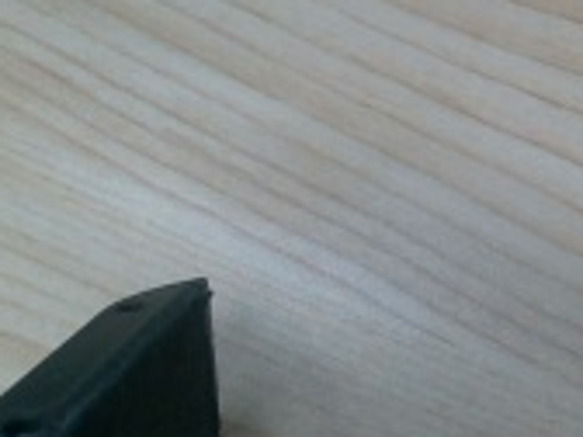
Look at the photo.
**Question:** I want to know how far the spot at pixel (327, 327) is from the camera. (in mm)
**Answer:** Its depth is about 111 millimetres.

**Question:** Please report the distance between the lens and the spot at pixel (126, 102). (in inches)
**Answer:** It's roughly 5.6 inches from the lens.

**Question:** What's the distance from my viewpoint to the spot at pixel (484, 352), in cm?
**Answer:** It's roughly 10.4 centimetres from the lens.

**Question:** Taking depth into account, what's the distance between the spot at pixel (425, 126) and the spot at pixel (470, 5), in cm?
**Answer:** I'd say 3.0 centimetres.

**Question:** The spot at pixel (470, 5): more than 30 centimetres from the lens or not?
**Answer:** no

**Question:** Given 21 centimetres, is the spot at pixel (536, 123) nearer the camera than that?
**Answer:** yes

